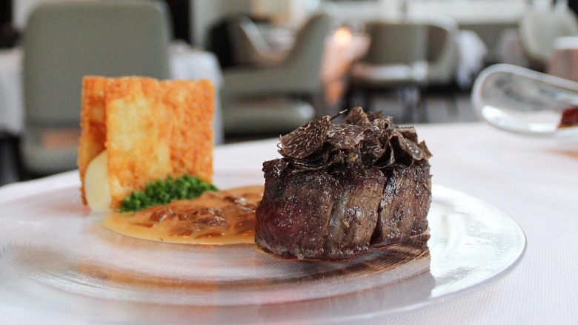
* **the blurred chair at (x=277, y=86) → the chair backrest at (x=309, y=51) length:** 26.4 cm
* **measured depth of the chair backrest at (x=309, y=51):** 477.0 cm
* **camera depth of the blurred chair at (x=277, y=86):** 490.2 cm
